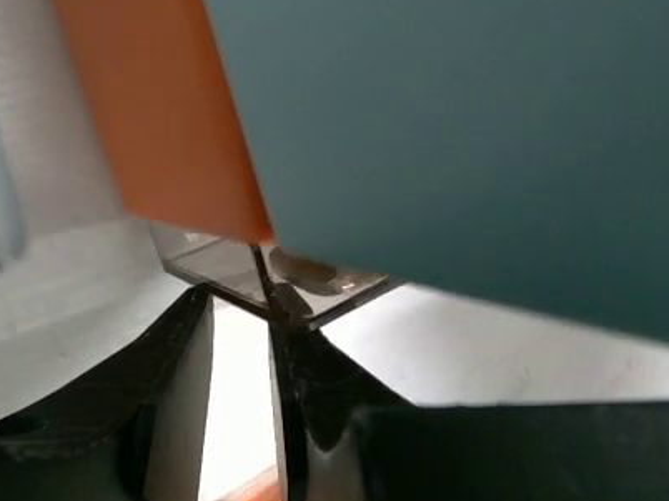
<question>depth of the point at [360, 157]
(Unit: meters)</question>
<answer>Its depth is about 0.068 m.</answer>
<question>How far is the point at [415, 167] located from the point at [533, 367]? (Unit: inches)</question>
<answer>Best guess: 8.3 in.</answer>
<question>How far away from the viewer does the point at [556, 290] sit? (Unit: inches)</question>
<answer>I'd estimate 2.2 in.</answer>
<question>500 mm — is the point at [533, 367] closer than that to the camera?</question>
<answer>yes</answer>
